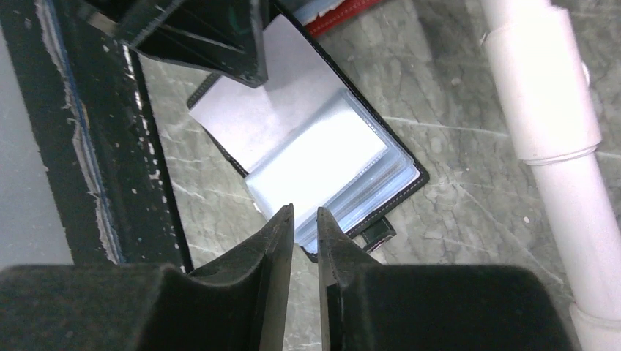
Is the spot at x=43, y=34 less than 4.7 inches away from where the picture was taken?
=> No.
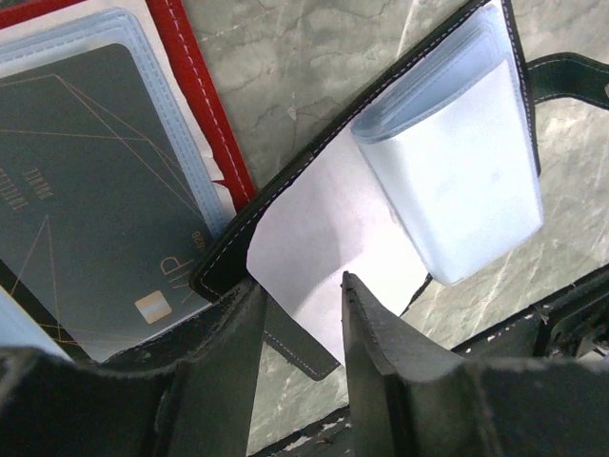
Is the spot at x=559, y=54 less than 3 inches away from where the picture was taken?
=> No.
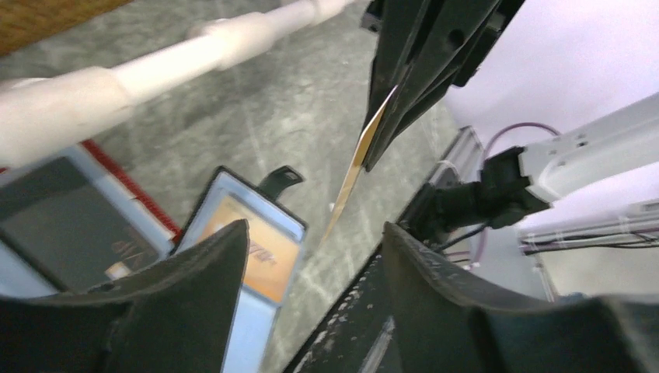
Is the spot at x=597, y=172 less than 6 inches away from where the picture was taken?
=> No.
